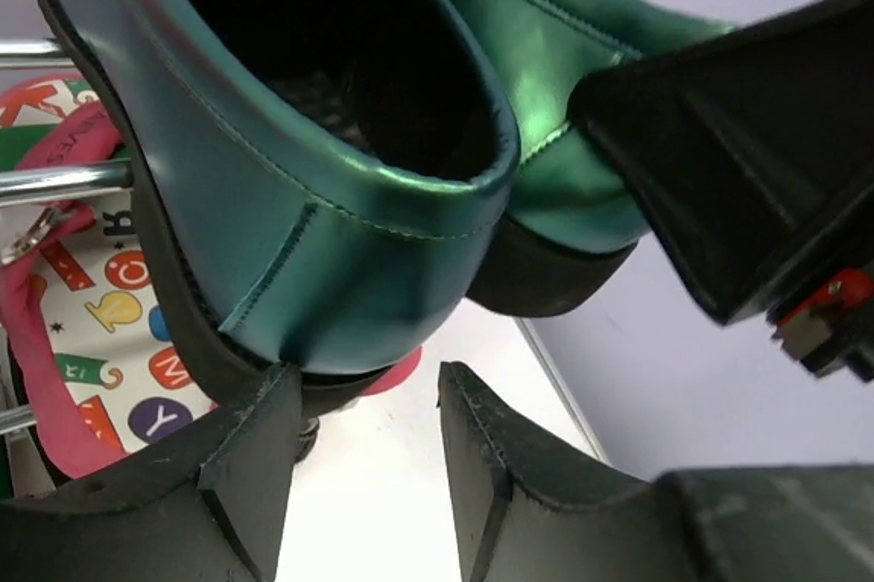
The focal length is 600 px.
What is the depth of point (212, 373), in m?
0.164
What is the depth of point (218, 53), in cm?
11.3
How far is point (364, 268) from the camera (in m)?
0.124
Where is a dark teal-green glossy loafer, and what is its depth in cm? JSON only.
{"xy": [260, 123], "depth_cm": 11.1}
